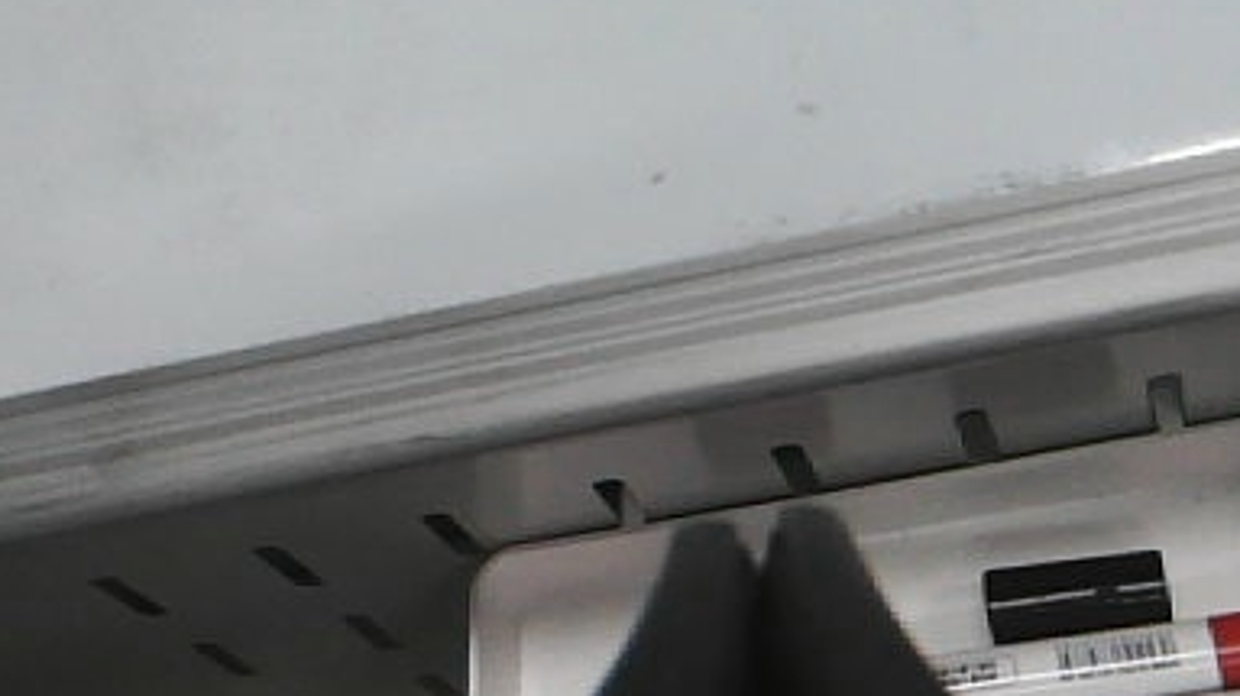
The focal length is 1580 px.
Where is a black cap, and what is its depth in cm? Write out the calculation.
Position in the image: (1060, 597)
Opposite edges: (989, 608), (1165, 584)
Size in the image = √((1165 - 989)² + (608 - 584)²) = 178 px
Actual size ≈ 3.7 cm
Distance = focal length × actual size / size in the image = 1580 × 3.7 / 178 = 32.8 cm
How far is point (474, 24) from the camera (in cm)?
21.4
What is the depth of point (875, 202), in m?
0.210
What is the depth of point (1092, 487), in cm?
34.7
